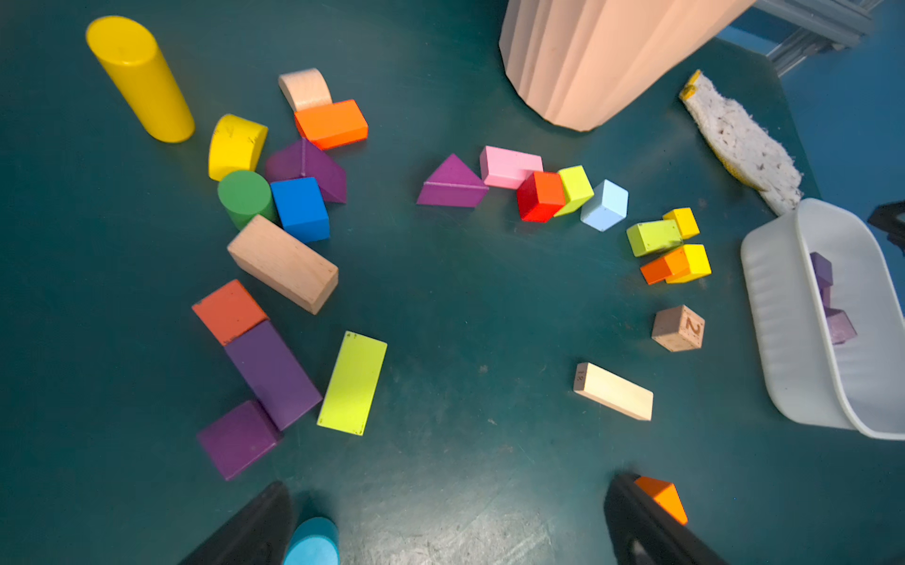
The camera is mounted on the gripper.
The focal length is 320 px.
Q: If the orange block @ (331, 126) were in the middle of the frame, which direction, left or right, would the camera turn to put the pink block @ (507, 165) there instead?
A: Right
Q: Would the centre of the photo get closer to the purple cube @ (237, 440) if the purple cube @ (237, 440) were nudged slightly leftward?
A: No
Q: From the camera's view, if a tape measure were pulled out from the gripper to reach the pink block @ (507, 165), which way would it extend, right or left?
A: Right
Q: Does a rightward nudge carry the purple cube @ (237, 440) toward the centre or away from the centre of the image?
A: Toward the centre
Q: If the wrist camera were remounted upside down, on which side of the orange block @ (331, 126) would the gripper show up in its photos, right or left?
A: Left
